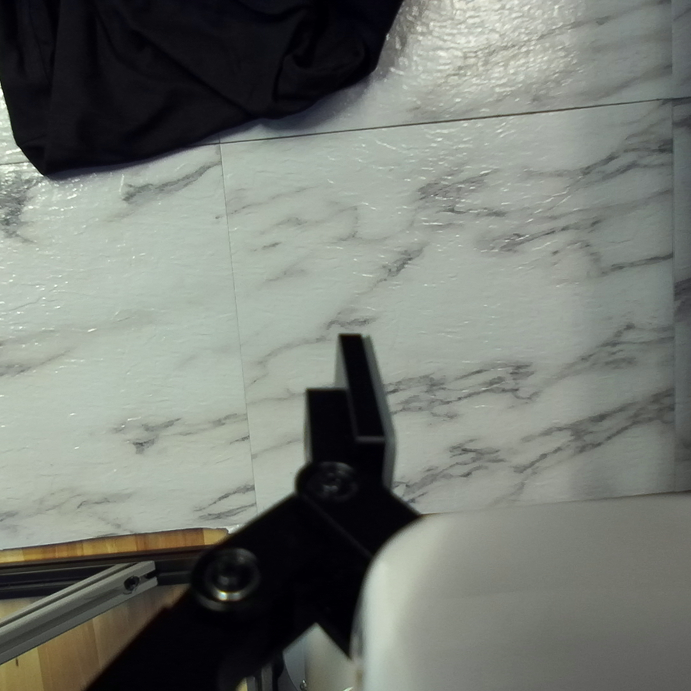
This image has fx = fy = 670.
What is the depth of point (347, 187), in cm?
46.0
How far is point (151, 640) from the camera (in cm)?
9.0
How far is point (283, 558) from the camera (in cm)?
9.9
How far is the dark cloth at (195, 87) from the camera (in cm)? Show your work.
Real size ≈ 22.3 cm
Edges: (2, 87), (342, 87)
Size in pixels = 342 - 2 = 340 px
Distance from the camera = focal length · real size / size in pixels = 670 · 22.3 / 340 = 43.9 cm
